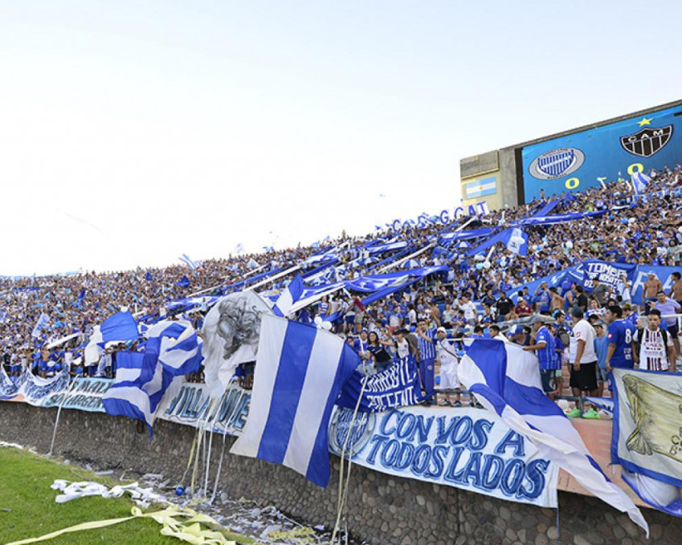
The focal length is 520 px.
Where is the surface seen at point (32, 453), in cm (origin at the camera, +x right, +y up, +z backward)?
(-783, -463, -1326)

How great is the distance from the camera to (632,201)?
81.4 ft

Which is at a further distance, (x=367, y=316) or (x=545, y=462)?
(x=367, y=316)

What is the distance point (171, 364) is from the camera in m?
13.7

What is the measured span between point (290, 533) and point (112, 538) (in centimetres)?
470

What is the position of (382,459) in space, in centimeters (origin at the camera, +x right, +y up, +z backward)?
(78, -349, -955)

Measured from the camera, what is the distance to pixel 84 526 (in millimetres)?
6986

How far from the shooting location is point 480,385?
708cm

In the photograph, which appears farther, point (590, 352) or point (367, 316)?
point (367, 316)

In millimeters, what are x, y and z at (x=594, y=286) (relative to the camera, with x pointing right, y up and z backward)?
(6298, -348, -12820)

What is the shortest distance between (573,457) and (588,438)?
3.04 feet

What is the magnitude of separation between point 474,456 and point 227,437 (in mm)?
8092

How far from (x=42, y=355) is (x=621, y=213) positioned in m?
27.5

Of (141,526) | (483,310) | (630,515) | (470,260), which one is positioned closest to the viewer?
(630,515)

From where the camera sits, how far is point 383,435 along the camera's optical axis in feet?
32.4

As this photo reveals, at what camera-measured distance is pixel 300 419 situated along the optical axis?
374 inches

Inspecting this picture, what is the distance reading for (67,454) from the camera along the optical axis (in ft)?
66.6

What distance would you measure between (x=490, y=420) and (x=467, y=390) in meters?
1.08

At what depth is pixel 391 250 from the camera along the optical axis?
31254mm

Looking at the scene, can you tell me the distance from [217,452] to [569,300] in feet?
33.3

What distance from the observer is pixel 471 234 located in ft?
95.6

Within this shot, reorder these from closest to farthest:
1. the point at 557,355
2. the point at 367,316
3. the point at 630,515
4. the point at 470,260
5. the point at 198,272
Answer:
the point at 630,515
the point at 557,355
the point at 367,316
the point at 470,260
the point at 198,272

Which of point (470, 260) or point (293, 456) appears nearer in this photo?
point (293, 456)
